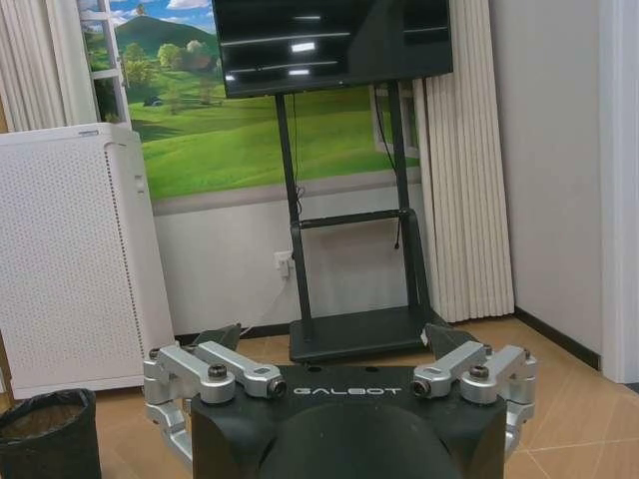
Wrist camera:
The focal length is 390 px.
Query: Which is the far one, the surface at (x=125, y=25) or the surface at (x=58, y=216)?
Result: surface at (x=125, y=25)
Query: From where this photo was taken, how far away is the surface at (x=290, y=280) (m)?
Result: 2.00
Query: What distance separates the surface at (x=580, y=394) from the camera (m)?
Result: 1.25
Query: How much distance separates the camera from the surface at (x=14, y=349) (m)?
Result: 1.51
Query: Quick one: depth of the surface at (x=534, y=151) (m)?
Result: 1.59
